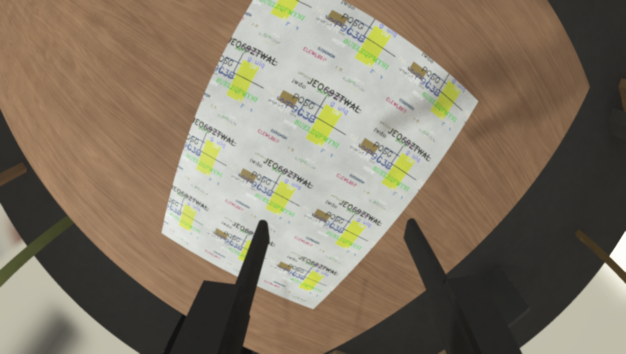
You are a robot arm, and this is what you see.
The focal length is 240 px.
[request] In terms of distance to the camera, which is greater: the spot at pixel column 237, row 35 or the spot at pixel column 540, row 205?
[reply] the spot at pixel column 540, row 205
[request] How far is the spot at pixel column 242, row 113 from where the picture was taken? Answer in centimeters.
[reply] about 19.0 cm
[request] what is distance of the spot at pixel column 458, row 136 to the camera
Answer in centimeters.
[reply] about 18.7 cm
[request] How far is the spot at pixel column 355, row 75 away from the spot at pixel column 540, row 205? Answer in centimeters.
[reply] about 188.6 cm
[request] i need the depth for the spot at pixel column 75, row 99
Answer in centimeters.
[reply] about 18.4 cm
